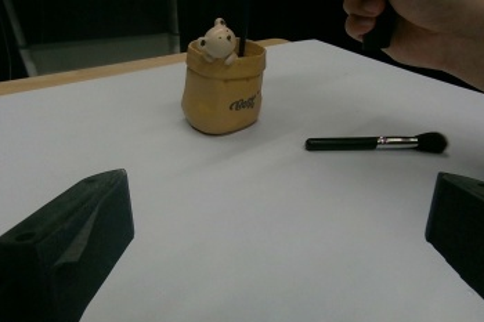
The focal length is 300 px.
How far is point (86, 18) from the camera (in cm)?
146.1
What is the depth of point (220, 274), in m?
0.180
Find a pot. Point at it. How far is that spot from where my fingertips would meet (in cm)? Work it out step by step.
Where the fingertips would meet: pixel (275, 186), depth ≈ 11.4 cm
Pot: pixel (221, 93), depth ≈ 27.8 cm
Forward = object depth - fingertip depth = 27.8 - 11.4 = 16.4 cm
Right of the fingertips ≈ -3.5 cm
Down from the fingertips ≈ -7.5 cm
Straight-line distance = √(forward² + right² + down²) = √(16.4² + (-3.5)² + (-7.5)²) = 18.4 cm
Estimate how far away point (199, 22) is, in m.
1.812
